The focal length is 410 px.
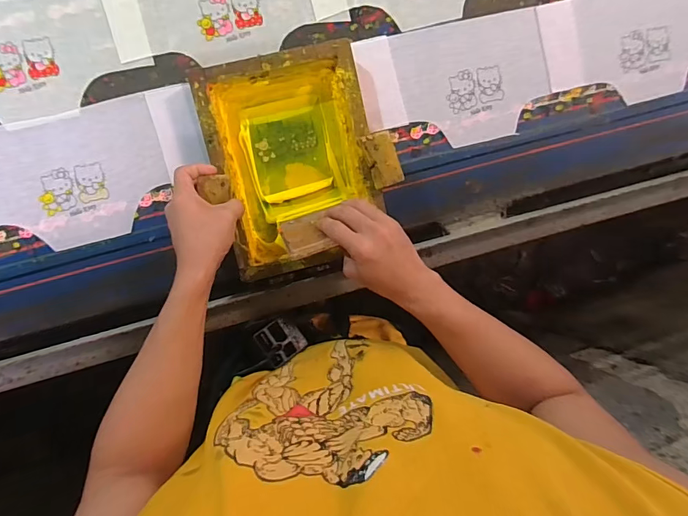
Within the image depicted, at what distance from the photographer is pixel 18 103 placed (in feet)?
1.61

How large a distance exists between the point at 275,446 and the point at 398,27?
53.8cm

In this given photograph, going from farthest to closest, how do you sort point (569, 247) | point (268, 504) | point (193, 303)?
point (569, 247), point (193, 303), point (268, 504)

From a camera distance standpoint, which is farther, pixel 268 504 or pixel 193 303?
pixel 193 303

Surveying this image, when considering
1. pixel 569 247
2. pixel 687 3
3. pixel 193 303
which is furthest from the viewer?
pixel 569 247

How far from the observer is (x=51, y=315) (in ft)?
1.72

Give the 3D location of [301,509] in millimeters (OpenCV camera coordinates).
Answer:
(-28, 161, 261)

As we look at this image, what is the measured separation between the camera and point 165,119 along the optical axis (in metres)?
0.52

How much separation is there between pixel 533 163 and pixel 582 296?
1.35 meters

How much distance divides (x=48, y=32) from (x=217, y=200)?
12.10 inches

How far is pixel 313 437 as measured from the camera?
34.7 cm

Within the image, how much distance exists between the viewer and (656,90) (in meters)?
0.63

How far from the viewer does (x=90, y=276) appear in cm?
52.5

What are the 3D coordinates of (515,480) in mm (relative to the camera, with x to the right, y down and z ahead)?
(108, 140, 262)

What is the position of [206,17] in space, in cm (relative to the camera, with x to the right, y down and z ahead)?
(-17.9, -31.2, 52.1)

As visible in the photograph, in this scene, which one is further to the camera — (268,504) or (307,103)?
(307,103)

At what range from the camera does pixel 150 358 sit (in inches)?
16.29

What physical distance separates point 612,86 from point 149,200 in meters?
0.67

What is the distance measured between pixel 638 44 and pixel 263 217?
1.966 ft

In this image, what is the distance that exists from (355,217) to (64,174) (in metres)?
0.38

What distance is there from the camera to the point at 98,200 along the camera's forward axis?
515 millimetres

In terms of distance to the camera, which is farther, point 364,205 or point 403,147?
point 403,147

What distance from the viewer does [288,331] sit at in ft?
1.80
